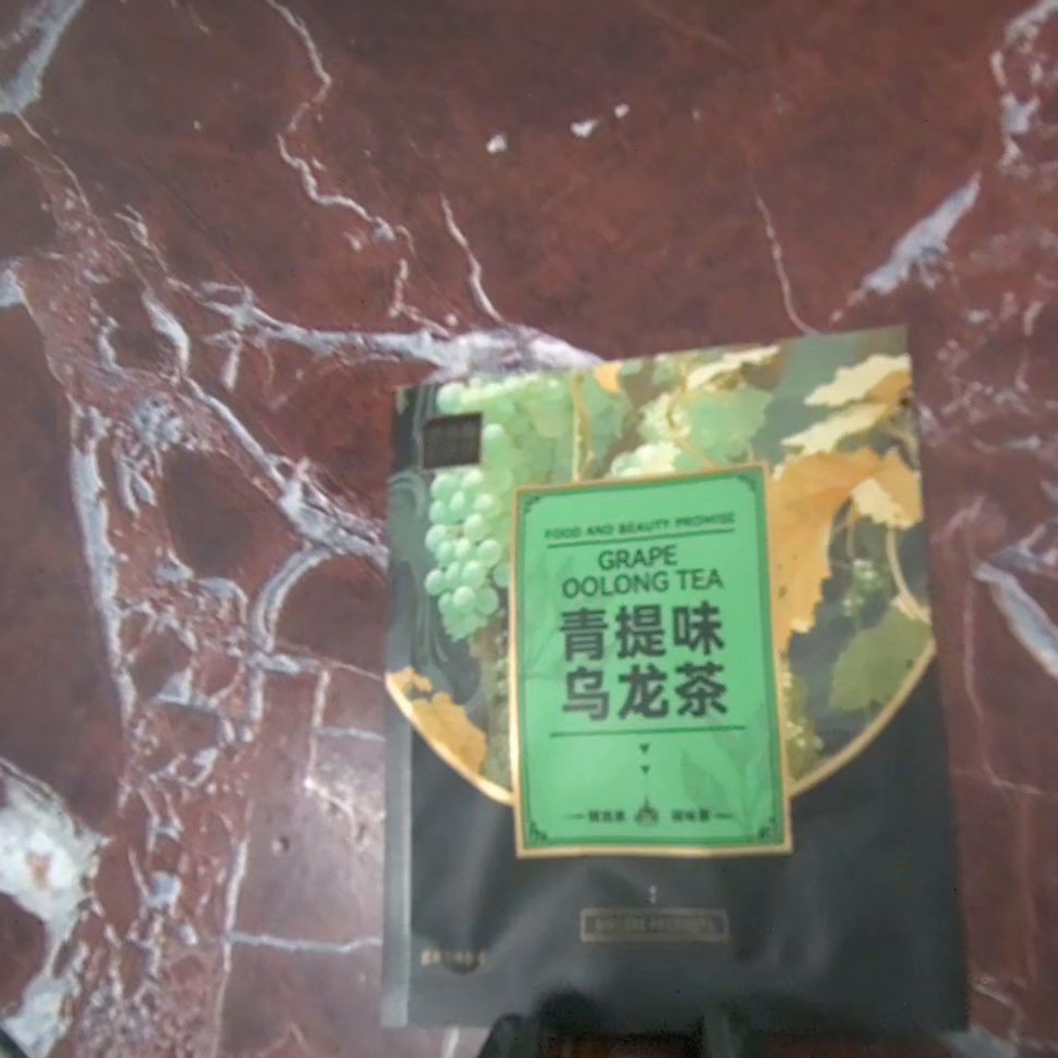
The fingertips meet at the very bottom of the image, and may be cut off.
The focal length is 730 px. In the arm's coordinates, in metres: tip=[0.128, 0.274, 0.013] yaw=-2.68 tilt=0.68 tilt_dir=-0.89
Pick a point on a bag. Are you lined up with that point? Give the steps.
Bag: pixel (674, 805)
Where the gripper would land if lowered straight down: (624, 1047)
Offset right in the picture ≈ 0.007 m
Offset up in the picture ≈ 0.030 m
Picture right, in the arm's axes = (cos(yaw), sin(yaw)) = (cos(-2.68), sin(-2.68)) = (-0.895, -0.445)
Picture up, in the arm's axes = (-sin(yaw), cos(yaw)) = (0.445, -0.895)
Move = offset right × picture right + offset up × picture up = 0.007 × (-0.895, -0.445) + 0.030 × (0.445, -0.895) = (0.007, -0.030) m
New position = tip + move = (0.128, 0.274) + (0.007, -0.030) = (0.135, 0.244) m
Length of the move = √(0.007² + (-0.030)²) = 0.031 m
Lined up (within 0.02 m)? 0.031 ≥ 0.02, so no
